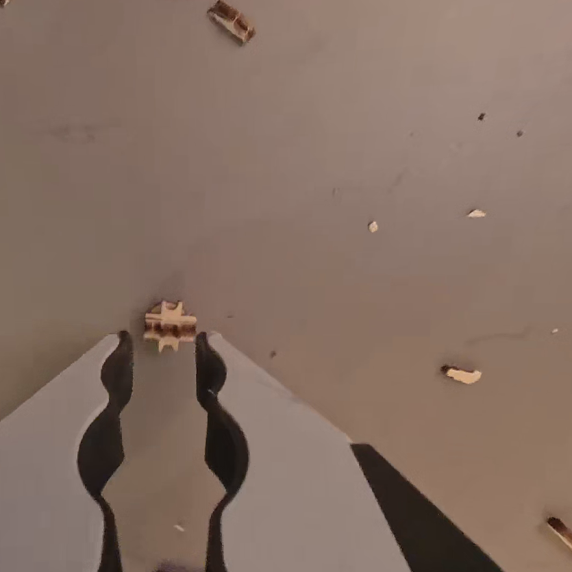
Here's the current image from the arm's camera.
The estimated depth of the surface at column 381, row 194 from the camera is 176 millimetres.
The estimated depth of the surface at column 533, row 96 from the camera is 181 millimetres.
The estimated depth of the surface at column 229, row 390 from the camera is 106 millimetres.
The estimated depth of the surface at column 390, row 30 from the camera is 169 millimetres.
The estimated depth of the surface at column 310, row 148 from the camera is 169 millimetres.
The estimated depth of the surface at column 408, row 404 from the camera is 187 millimetres.
